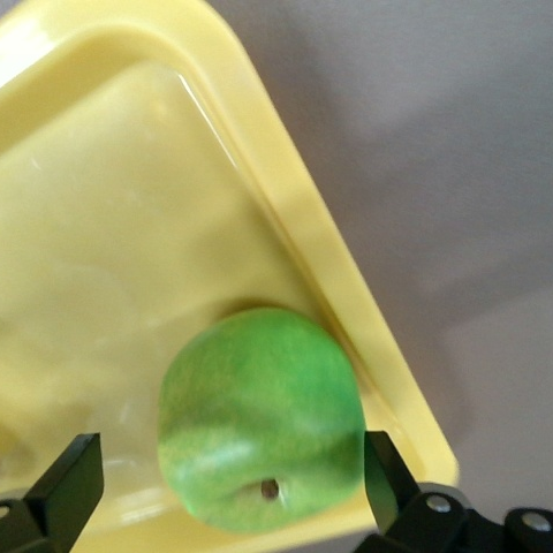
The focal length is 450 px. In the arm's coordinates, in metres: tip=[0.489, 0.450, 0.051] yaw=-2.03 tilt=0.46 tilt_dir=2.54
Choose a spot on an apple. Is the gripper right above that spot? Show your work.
Apple: at (260, 432)
Spot straight below the gripper: (233, 440)
Offset right in the image: about 0.011 m
Offset up in the image: about 0.021 m
Image right, in the arm's axes = (cos(yaw), sin(yaw)) = (cos(-2.03), sin(-2.03)) = (-0.443, -0.896)
Image up, in the arm's axes = (-sin(yaw), cos(yaw)) = (0.896, -0.443)
Move = offset right * image right + offset up * image up = 0.011 * (-0.443, -0.896) + 0.021 * (0.896, -0.443) = (0.014, -0.019) m
Goal = tip + move = (0.489, 0.450) + (0.014, -0.019) = (0.503, 0.431) m
Length of the move = sqrt(0.014^2 + (-0.019)^2) = 0.024 m
Lined up (within 0.02 m)? 0.024 >= 0.02, so no
